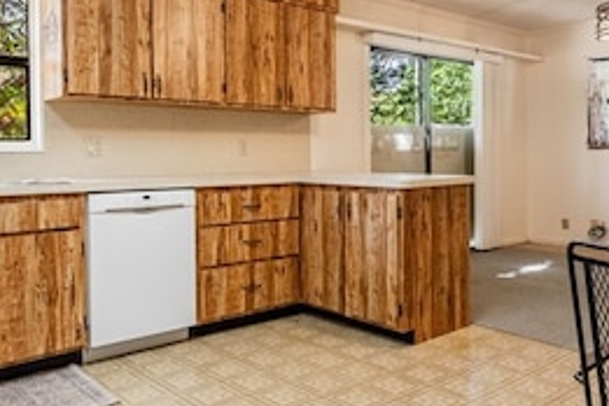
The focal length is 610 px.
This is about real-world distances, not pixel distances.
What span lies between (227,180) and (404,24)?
2.69 metres

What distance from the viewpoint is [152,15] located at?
3.66 metres

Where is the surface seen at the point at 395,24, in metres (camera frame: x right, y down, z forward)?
(0.84, -1.67, 5.44)

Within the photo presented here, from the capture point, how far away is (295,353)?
3490 mm

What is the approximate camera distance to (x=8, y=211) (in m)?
3.00

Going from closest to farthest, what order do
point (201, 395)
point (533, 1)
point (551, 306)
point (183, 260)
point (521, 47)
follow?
point (201, 395) → point (183, 260) → point (551, 306) → point (533, 1) → point (521, 47)

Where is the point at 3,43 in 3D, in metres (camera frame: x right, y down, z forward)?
(-1.73, -0.94, 3.46)

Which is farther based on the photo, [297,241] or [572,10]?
[572,10]

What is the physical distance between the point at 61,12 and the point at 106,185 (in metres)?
1.00

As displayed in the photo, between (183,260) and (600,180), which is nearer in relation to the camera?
(183,260)

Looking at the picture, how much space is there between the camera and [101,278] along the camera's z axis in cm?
333

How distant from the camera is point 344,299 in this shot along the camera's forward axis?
3893mm

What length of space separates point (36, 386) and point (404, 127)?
3.97m

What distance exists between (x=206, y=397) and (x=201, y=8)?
238 centimetres

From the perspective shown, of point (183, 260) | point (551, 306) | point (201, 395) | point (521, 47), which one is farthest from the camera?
point (521, 47)

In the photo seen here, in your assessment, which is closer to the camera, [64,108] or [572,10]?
[64,108]

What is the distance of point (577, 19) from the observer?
6.24 meters

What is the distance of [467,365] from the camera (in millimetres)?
3257

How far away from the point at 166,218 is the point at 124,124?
0.82 m

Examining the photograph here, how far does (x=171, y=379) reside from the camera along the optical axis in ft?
10.4

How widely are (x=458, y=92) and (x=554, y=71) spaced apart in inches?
46.7

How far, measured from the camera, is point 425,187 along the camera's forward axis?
362 cm

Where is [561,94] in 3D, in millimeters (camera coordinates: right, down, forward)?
(2851, -1228, 6575)
